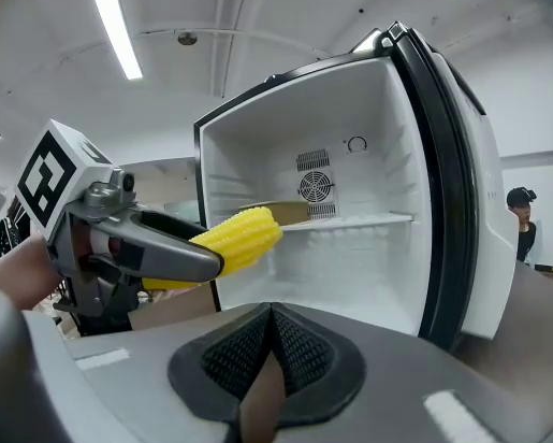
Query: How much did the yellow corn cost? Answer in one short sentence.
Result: I can't tell the corn's price from a photo.
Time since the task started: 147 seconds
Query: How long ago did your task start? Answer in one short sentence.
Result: The task started 147 seconds ago.
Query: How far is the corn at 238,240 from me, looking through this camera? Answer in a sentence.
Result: From where the picture was taken, the corn at 238,240 is about 13.7 centimeters away.
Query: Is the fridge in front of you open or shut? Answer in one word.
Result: Open
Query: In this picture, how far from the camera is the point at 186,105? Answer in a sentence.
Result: The point at 186,105 sits 260.9 centimeters from the camera.
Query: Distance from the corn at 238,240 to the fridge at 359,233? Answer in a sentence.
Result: In the real scene, the fridge at 359,233 and the corn at 238,240 are separated by 36.3 centimeters, point to point.
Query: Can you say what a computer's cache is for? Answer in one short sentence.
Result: A cache keeps frequently used data close at hand so it can be accessed faster.
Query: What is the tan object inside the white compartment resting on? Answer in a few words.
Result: On the white shelf
